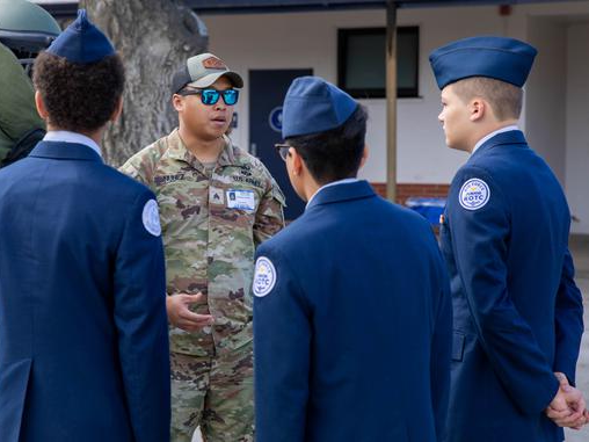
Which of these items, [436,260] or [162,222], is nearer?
[436,260]

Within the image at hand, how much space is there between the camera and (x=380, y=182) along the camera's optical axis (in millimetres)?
24114

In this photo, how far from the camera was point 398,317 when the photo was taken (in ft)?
13.4

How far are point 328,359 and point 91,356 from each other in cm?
68

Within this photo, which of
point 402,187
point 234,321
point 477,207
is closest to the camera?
point 477,207

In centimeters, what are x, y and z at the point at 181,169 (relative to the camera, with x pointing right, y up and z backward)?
(-44, 20, -639)

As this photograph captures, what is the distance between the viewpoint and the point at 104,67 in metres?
4.40

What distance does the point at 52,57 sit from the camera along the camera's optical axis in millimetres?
4372

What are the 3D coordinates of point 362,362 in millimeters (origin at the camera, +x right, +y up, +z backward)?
(164, -341, -4001)

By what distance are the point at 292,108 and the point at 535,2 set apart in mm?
16483

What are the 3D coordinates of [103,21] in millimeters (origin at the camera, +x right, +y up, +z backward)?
(-1310, 1370, -11371)

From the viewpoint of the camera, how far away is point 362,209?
4.13 metres

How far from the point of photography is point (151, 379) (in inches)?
171

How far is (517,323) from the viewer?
4.91m

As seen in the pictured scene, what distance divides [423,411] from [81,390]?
2.89 ft

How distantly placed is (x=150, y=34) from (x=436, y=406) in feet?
23.7

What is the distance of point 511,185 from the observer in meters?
4.99

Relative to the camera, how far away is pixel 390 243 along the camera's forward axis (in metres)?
4.10

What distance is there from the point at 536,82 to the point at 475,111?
60.2ft

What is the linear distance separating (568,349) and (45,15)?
2.35m

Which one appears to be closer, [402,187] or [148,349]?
[148,349]

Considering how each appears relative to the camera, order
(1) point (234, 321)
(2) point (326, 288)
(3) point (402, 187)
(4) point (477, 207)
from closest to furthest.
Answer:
1. (2) point (326, 288)
2. (4) point (477, 207)
3. (1) point (234, 321)
4. (3) point (402, 187)
